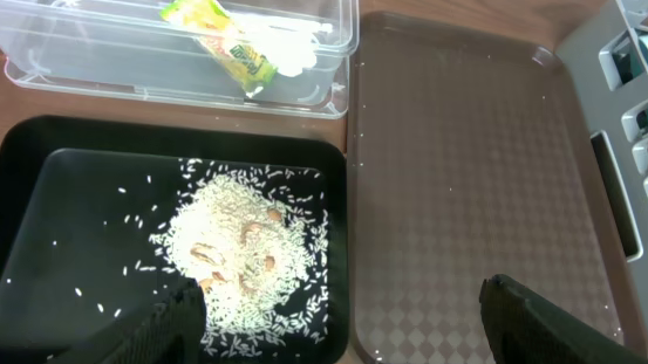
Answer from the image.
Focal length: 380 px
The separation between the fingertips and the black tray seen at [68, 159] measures 33.3 centimetres.
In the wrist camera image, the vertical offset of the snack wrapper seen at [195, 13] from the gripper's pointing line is 3.8 centimetres up.
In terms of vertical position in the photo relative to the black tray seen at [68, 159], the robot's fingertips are further down.
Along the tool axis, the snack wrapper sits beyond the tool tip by 35.6 centimetres.
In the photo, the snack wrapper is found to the left of the gripper.
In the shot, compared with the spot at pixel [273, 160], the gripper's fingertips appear lower.
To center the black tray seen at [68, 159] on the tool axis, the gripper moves 23.6 centimetres left and 7.0 centimetres down.
